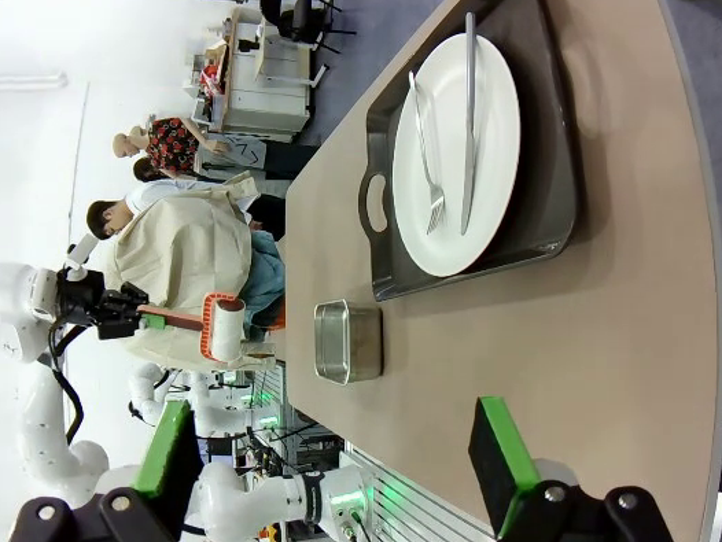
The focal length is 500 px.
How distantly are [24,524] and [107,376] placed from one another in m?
4.133

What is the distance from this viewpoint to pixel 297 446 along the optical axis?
7.159ft

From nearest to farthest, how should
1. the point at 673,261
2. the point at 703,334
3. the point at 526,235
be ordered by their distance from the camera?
the point at 703,334 → the point at 673,261 → the point at 526,235

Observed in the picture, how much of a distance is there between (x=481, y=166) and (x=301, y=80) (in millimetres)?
3823

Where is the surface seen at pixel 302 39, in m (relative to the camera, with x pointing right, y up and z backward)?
(-0.398, 1.627, -3.221)

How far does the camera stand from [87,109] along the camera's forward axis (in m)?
3.699

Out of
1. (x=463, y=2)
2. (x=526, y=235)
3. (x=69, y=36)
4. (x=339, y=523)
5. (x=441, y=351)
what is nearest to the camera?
(x=526, y=235)

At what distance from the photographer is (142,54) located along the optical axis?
3756 mm

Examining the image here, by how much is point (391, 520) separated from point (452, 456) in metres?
0.587

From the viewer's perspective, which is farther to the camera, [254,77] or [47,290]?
[254,77]

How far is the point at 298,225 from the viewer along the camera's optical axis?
1.232 metres

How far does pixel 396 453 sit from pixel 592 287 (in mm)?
413

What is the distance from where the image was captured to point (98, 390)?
3575 millimetres

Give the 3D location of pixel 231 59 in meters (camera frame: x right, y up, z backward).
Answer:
(-1.003, 1.659, -3.573)

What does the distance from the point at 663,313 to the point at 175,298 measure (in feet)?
5.877

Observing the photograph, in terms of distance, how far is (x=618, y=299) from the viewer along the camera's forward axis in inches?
12.78

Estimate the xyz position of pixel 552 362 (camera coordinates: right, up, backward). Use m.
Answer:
(0.159, -0.075, -0.388)

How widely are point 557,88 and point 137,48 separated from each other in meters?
4.310

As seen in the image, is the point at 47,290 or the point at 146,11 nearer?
the point at 47,290

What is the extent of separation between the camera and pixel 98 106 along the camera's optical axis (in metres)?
3.736

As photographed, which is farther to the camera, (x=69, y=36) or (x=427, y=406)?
(x=69, y=36)

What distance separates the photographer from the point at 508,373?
0.443 meters

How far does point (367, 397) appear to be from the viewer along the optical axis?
76.6 cm
